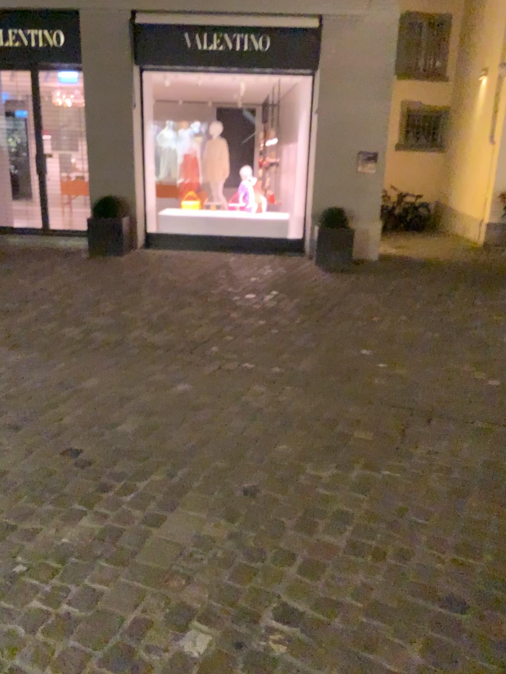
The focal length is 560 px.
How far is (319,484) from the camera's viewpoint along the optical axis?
246 centimetres

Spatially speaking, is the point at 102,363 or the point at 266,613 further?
the point at 102,363

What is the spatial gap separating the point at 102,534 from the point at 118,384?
1.49 m

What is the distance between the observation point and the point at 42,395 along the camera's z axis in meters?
3.31

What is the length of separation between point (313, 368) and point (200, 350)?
877mm

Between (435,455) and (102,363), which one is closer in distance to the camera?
(435,455)

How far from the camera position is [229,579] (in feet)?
6.20

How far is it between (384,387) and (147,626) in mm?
2300

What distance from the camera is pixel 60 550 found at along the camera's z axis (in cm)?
201

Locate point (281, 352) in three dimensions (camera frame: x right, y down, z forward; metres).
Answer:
(0.22, 0.17, 4.21)

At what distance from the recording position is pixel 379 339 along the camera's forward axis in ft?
14.8

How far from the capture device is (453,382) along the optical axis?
12.2ft

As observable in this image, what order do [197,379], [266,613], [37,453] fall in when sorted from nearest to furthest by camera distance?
1. [266,613]
2. [37,453]
3. [197,379]

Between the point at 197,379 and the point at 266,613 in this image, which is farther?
the point at 197,379

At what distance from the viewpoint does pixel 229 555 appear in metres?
2.00

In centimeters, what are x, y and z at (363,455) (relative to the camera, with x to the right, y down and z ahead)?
(54, 61, 274)

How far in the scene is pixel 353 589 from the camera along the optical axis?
1.85 m

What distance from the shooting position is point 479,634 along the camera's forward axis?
5.58ft

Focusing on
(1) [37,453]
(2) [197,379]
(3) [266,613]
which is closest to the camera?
(3) [266,613]

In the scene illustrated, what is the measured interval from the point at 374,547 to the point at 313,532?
0.23 meters

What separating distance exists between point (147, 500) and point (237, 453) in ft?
1.81

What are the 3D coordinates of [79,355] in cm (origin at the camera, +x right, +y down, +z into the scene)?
(-123, 18, 402)

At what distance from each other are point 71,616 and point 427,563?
1197 millimetres
